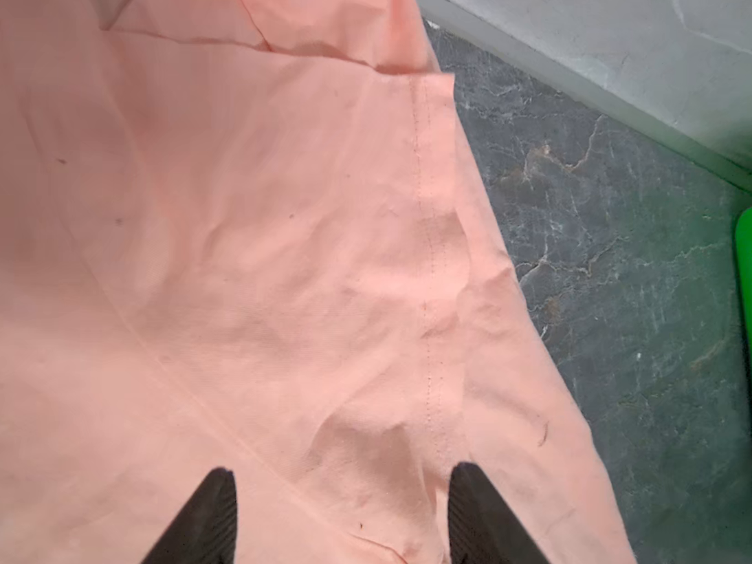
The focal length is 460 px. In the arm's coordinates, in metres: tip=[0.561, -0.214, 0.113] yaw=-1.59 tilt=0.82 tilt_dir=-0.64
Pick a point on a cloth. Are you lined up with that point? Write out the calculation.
Cloth: pixel (113, 200)
Where the gripper would land if lowered vertically: (209, 423)
Gap right in the picture: about -0.036 m
Gap up in the picture: about 0.073 m
Picture right, in the arm's axes = (cos(yaw), sin(yaw)) = (cos(-1.59), sin(-1.59)) = (-0.019, -1.000)
Picture up, in the arm's axes = (-sin(yaw), cos(yaw)) = (1.000, -0.019)
Move = gap right * picture right + gap up * picture up = -0.036 * (-0.019, -1.000) + 0.073 * (1.000, -0.019) = (0.074, 0.035) m
Goal = tip + move = (0.561, -0.214) + (0.074, 0.035) = (0.635, -0.179) m
Length of the move = sqrt(0.074^2 + 0.035^2) = 0.082 m
Lined up (within 0.02 m)? 0.082 >= 0.02, so no
